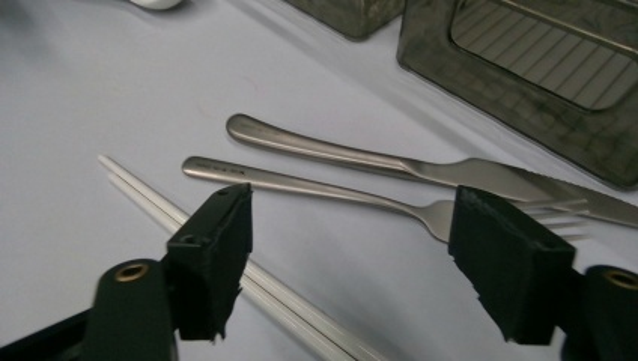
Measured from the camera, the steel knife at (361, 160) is 0.173 m away.
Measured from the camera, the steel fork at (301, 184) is 0.170 m away.
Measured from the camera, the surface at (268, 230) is 0.160 m away.
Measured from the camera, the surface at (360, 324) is 0.134 m away.
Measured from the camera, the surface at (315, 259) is 0.150 m away.
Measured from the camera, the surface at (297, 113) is 0.199 m away.
